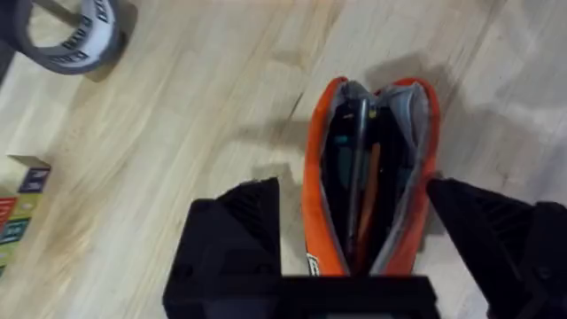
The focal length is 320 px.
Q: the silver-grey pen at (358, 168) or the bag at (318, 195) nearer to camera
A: The bag
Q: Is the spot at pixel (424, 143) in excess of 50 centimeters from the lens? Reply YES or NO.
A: NO
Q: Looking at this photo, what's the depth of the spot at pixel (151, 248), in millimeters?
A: 342 millimeters
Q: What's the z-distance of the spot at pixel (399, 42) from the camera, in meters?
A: 0.319 meters
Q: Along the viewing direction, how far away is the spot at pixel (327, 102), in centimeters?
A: 23.8 centimeters
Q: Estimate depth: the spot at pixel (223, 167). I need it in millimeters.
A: 336 millimeters
